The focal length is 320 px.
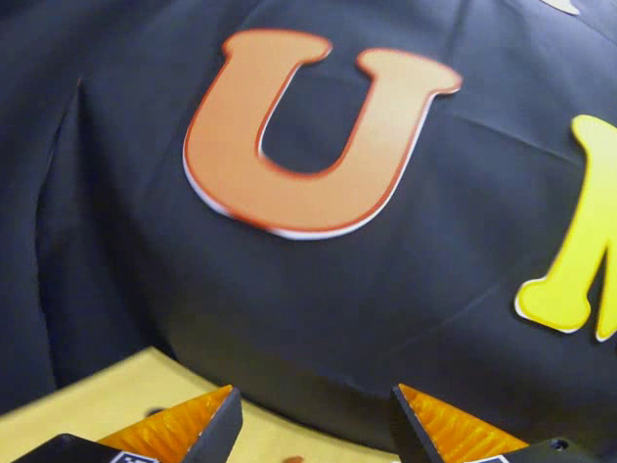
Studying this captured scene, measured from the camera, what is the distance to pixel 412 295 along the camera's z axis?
35.0 cm

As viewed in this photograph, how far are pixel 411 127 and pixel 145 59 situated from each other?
1.601ft

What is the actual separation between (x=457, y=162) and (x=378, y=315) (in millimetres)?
237

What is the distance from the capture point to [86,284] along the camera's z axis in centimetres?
58.7

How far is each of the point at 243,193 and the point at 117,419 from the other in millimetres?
401

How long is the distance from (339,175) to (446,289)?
0.202m

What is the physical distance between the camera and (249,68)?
41.2 cm

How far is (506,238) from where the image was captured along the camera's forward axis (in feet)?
1.078

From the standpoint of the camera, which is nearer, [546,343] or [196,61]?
[546,343]

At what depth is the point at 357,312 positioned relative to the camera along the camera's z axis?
1.199 ft

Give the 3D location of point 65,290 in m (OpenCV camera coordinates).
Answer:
(-0.598, 0.138, 0.581)

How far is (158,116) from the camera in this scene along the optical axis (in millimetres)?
438

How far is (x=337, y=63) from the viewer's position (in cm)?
39.1

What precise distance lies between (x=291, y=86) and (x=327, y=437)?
23.48 inches

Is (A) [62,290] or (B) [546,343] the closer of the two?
(B) [546,343]

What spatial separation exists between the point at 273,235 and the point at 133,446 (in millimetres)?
324

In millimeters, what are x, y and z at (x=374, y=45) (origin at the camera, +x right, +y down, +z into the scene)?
(91, -317, 380)

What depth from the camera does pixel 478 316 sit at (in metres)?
0.332

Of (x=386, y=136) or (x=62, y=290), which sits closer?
(x=386, y=136)

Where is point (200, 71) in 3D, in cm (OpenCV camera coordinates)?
(-17.6, -29.9, 42.9)

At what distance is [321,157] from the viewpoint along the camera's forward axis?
15.29 inches
